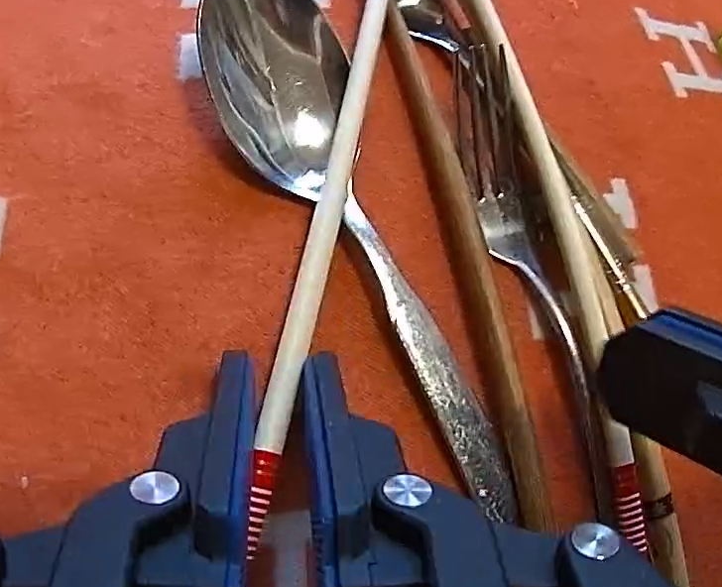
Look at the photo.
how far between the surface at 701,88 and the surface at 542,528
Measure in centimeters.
17.5 centimeters
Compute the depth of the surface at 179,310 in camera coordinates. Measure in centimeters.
13.0 centimeters
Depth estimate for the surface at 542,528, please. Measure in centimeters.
12.9 centimeters
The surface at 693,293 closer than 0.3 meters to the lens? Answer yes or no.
yes
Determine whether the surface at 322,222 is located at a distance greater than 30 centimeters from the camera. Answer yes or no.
no
